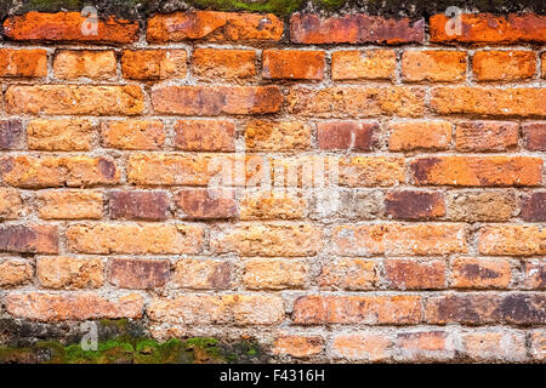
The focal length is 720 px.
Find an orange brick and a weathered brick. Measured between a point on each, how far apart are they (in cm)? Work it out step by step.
Orange brick: pixel (74, 100), depth ≈ 117.0 cm
Weathered brick: pixel (73, 306), depth ≈ 118.4 cm
Gap in the image plane ≈ 33.5 cm
Depth gap = 118.4 − 117.0 = 1.4 cm
Distance = √(gap in the image plane² + depth gap²) = √(33.5² + 1.4²) = 33.5 cm
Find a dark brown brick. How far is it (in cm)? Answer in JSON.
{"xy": [138, 205], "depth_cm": 117.5}
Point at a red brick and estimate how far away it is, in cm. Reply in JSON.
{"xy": [214, 27], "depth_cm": 116.7}
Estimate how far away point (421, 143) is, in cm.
117.5
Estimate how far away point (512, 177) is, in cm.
117.2
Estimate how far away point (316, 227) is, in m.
1.182
